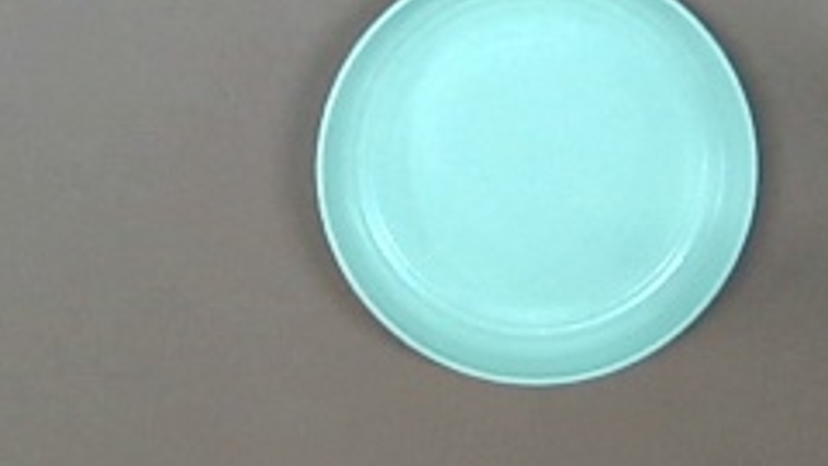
width of the mint green plate at [536, 146] (millimeters) = 199
